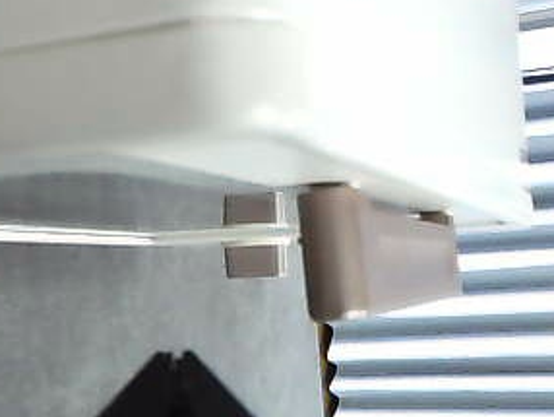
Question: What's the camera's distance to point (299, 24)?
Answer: About 10.4 cm

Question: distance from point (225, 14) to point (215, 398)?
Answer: About 5.0 cm

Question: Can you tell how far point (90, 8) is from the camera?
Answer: About 9.4 cm

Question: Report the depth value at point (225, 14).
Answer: About 9.2 cm

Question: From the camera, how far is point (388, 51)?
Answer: About 15.3 cm

